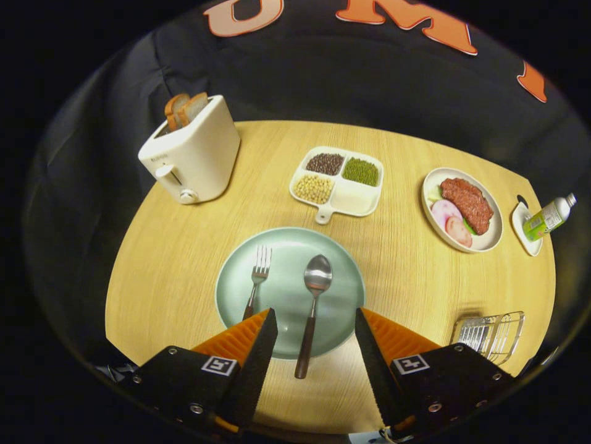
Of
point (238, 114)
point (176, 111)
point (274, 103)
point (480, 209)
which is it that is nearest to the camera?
point (176, 111)

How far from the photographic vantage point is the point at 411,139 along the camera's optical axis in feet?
1.449

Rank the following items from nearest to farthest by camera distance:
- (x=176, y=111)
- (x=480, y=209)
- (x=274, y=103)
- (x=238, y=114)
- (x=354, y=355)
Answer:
(x=354, y=355) < (x=176, y=111) < (x=480, y=209) < (x=274, y=103) < (x=238, y=114)

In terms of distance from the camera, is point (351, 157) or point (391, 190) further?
point (351, 157)

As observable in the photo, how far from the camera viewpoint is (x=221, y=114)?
0.330 metres

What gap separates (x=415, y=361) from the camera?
5.4 cm

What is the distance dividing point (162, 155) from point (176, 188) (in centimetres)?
9.3

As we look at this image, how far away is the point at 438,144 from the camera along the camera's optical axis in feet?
1.403

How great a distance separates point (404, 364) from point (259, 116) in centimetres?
73.4

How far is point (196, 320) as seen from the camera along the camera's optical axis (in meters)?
0.264

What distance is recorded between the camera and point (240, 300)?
0.270 m

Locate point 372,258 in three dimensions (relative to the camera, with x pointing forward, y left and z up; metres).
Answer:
(0.290, -0.118, -0.065)

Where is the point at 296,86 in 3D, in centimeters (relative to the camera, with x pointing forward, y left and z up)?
(45.3, 1.2, 44.1)

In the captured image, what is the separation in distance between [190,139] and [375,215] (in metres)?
0.329

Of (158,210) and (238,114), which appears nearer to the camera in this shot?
(158,210)

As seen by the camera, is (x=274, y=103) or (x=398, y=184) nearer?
(x=398, y=184)

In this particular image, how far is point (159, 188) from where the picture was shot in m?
0.432

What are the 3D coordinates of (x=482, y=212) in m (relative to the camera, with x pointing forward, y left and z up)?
(0.265, -0.354, 0.027)

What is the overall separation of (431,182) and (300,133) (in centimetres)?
35.0

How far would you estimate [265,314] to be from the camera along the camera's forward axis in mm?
137

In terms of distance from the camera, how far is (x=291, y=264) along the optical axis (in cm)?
29.5

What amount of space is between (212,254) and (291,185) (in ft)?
0.648

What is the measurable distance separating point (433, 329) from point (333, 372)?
0.168 metres
